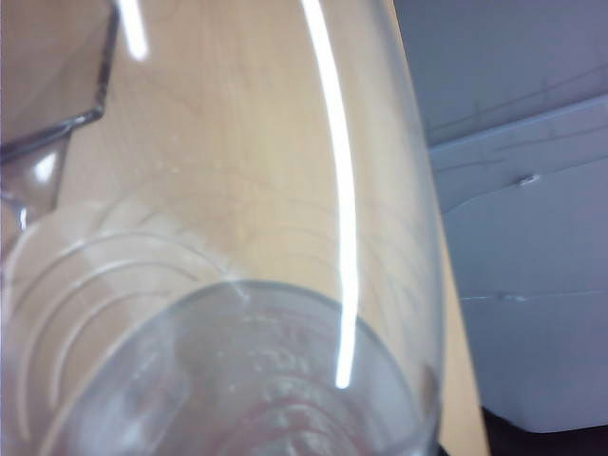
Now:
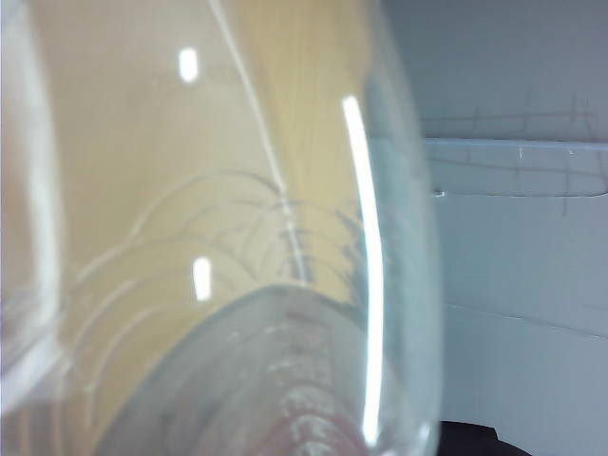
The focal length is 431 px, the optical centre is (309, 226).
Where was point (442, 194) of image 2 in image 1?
[533, 178]
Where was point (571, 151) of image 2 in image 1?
out of view
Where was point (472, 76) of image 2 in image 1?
[526, 50]
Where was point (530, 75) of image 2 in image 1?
[589, 28]
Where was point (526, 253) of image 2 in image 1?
out of view
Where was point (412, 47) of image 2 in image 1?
[454, 44]
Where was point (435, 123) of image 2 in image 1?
[502, 109]
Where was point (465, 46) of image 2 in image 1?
[509, 24]
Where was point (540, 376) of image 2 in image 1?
out of view
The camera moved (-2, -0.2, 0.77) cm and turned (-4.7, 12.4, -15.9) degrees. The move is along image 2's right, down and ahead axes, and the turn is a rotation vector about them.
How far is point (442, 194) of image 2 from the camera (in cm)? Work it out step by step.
In image 1: (533, 178)
Lens distortion: small
Corrected for the turn = (533, 178) rotated by (4.7, -12.4, 15.9) degrees = (436, 194)
Shift in x = 436 − 442 = -6 px, too small to triangulate
Depth ≈ 162.6 cm
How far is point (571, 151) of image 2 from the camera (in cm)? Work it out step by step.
In image 1: out of view, so can't triangulate
Depth ≈ 146.5 cm
